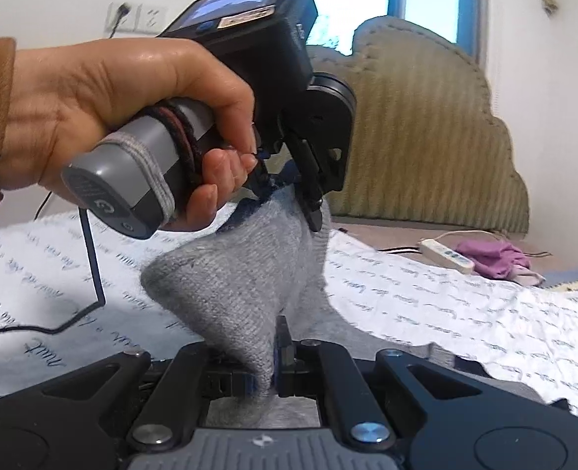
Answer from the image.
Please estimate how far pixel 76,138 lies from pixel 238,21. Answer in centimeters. Close to 10.9 centimeters.
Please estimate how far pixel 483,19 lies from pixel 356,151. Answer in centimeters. Close to 112.4 centimeters.
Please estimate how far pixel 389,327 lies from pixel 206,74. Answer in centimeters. Close to 38.3 centimeters.
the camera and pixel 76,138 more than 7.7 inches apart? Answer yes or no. No
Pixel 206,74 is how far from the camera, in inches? That's 6.1 inches.
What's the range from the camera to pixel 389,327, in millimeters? The depth is 446 millimeters.
